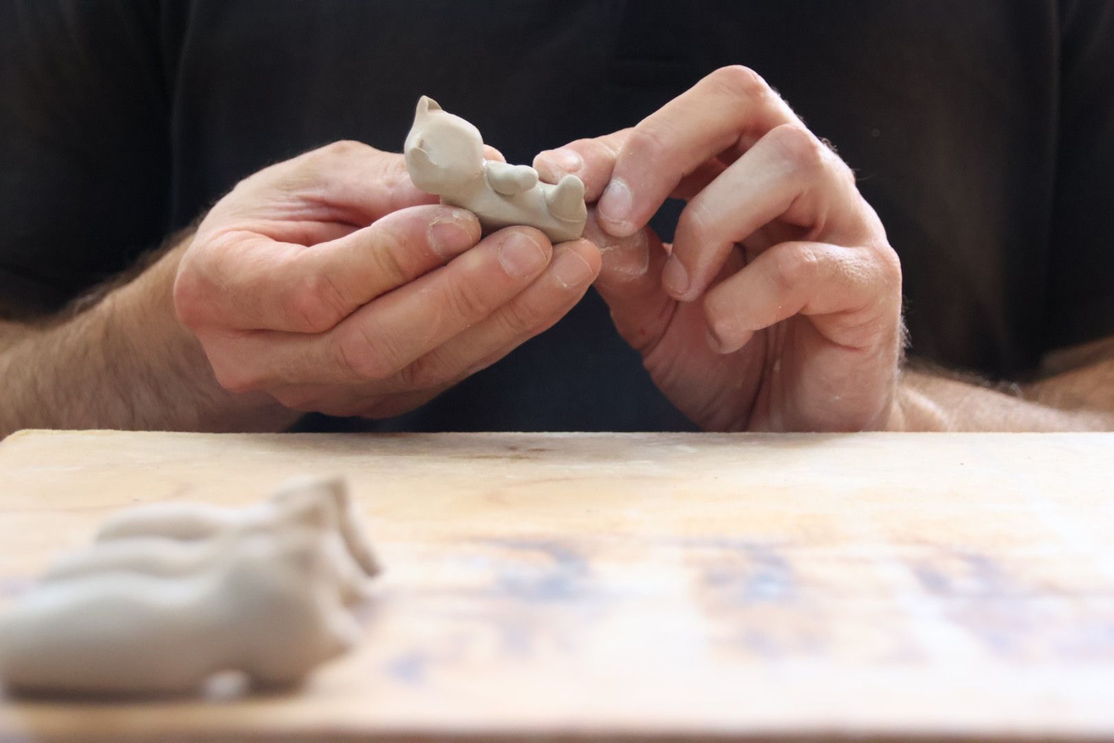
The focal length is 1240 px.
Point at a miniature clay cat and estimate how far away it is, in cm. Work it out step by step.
Location: (219, 534)
Edges: (45, 574), (355, 527)
Apparent size = sqrt((355 - 45)^2 + (574 - 527)^2) = 314 px
True size: about 6.5 cm
Distance from the camera = focal length * true size / apparent size = 1240 * 6.5 / 314 = 25.7 cm
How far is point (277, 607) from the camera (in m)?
0.242
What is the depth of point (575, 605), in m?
0.270
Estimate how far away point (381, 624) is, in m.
0.264
